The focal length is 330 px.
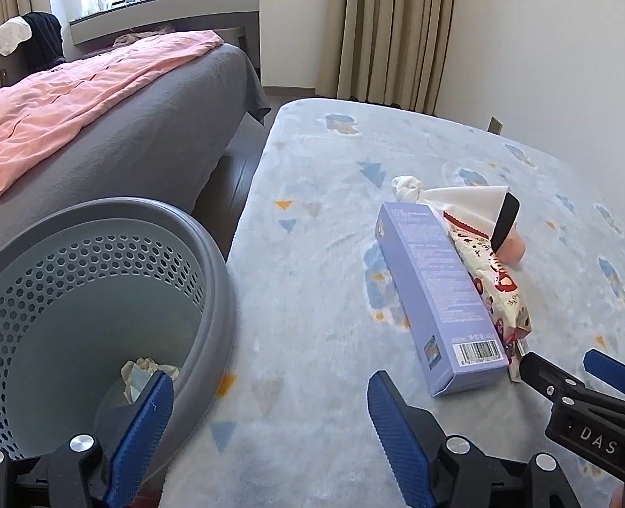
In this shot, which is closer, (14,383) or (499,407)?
(499,407)

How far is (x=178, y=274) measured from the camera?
28.2 centimetres

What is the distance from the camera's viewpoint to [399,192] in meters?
0.300

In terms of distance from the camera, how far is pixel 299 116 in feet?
1.529

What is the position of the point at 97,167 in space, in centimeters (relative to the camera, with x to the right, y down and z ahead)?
(-27.9, -12.7, 36.2)

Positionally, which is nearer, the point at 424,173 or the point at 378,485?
the point at 378,485

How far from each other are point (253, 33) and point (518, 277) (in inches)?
85.86

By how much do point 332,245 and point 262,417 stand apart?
0.477 feet

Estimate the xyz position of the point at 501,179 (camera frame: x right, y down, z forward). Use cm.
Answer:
(26.9, -11.4, 40.7)

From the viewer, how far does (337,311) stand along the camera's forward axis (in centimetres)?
21.6

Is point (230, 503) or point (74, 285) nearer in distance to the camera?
point (230, 503)

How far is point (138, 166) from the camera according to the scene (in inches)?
17.66

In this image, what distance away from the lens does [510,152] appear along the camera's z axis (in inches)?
19.61

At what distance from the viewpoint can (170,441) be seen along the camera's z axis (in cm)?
13.1

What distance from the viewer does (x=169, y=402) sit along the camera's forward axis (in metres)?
0.097

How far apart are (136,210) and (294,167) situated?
0.169 m

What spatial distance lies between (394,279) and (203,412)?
0.520 feet

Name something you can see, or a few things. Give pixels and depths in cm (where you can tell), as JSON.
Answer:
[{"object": "pink quilt", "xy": [1, 139]}, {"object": "purple box", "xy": [440, 300], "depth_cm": 19.0}, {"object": "grey perforated basket", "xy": [215, 278], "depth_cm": 19.8}]
